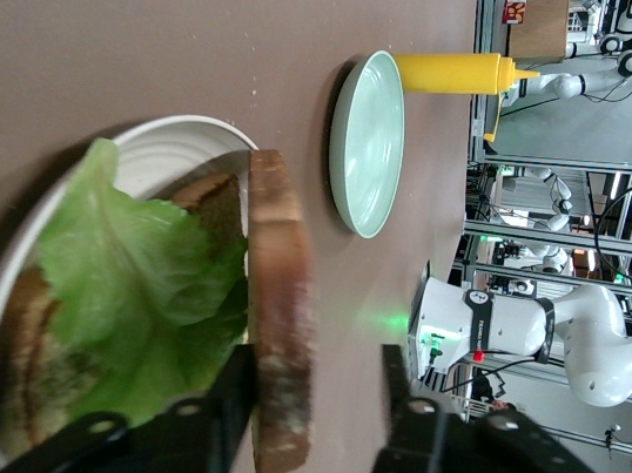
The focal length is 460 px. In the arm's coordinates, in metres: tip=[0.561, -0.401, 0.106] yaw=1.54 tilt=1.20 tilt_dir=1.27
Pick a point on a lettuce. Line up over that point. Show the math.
Lettuce: pixel (143, 285)
Where the gripper would land: (159, 326)
Offset right in the image ≈ 0.000 m
Offset up in the image ≈ 0.018 m
Image right, in the arm's axes = (cos(yaw), sin(yaw)) = (cos(1.54), sin(1.54)) = (0.031, 1.000)
Image up, in the arm's axes = (-sin(yaw), cos(yaw)) = (-1.000, 0.031)
Move = offset right · image right + offset up · image up = 0.000 · (0.031, 1.000) + 0.018 · (-1.000, 0.031) = (-0.018, 0.001) m
Goal = tip + move = (0.561, -0.401) + (-0.018, 0.001) = (0.543, -0.400) m
Length of the move = √((-0.018)² + 0.001²) = 0.018 m
Lined up already (within 0.02 m)? 0.018 < 0.02, so yes
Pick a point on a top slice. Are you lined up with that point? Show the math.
Top slice: pixel (278, 297)
Where the gripper would land: (159, 326)
Offset right in the image ≈ -0.012 m, after correcting for the viewing angle (in raw pixels, the point is right of the landing spot)
Offset up in the image ≈ 0.035 m
Image right, in the arm's axes = (cos(yaw), sin(yaw)) = (cos(1.54), sin(1.54)) = (0.031, 1.000)
Image up, in the arm's axes = (-sin(yaw), cos(yaw)) = (-1.000, 0.031)
Move = offset right · image right + offset up · image up = -0.012 · (0.031, 1.000) + 0.035 · (-1.000, 0.031) = (-0.035, -0.011) m
Goal = tip + move = (0.561, -0.401) + (-0.035, -0.011) = (0.526, -0.412) m
Length of the move = √((-0.035)² + (-0.011)²) = 0.037 m
Lined up (within 0.02 m)? 0.037 ≥ 0.02, so no
